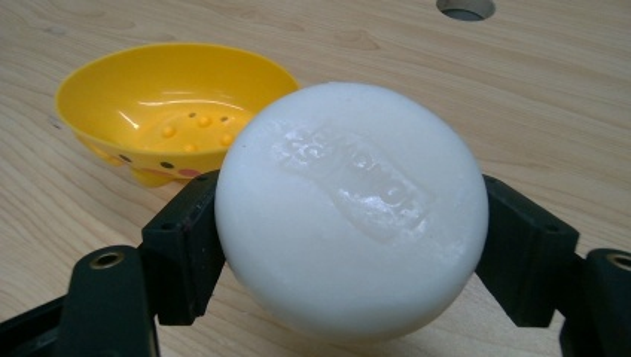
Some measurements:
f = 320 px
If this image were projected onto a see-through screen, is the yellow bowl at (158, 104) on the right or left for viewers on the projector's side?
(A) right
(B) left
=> B
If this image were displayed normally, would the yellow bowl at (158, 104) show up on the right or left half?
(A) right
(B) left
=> B
